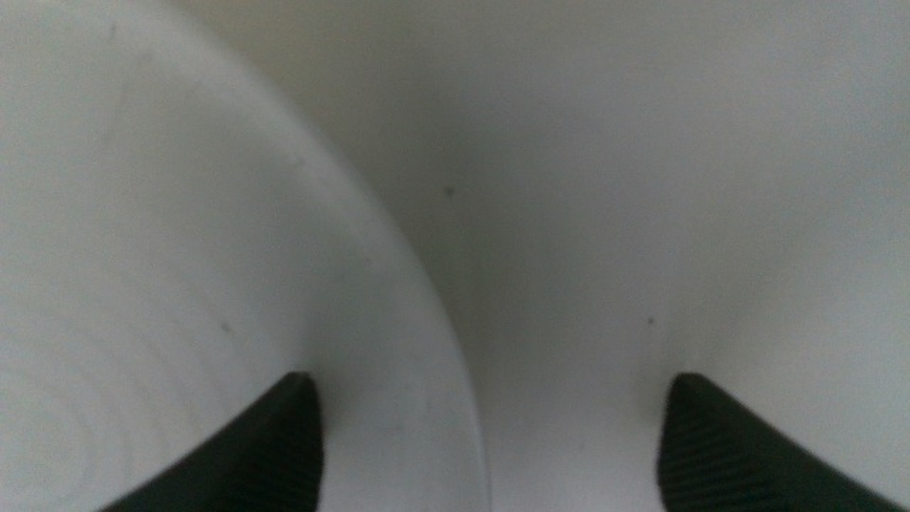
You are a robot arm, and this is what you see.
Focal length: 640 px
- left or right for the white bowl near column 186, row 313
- left
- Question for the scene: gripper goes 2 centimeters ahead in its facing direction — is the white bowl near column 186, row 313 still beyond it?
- no
